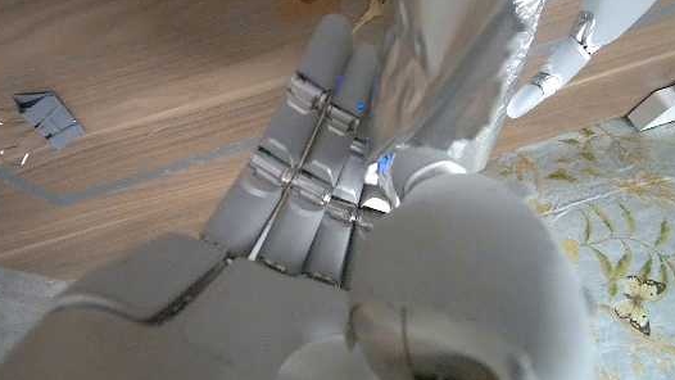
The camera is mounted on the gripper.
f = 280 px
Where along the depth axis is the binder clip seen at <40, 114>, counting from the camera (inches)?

11.5 inches or so.

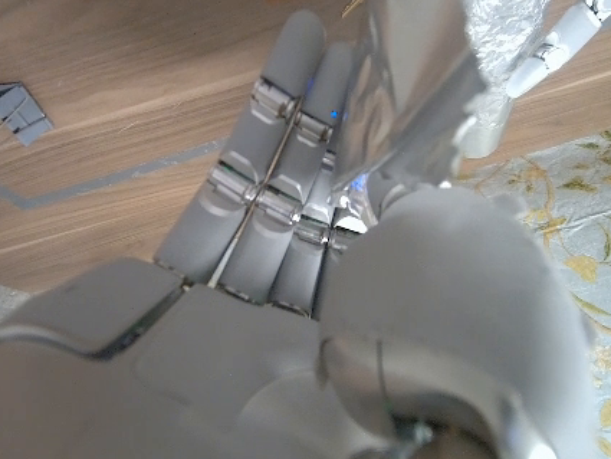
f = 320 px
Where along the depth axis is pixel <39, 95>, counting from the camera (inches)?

12.6 inches or so.

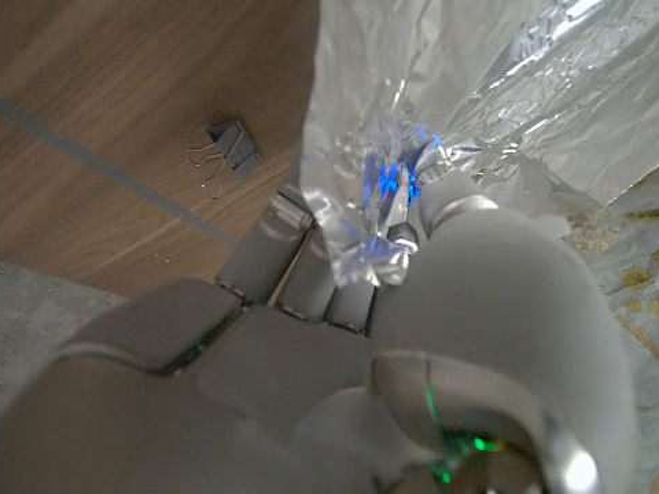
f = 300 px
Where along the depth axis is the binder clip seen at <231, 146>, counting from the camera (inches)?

12.7 inches or so.

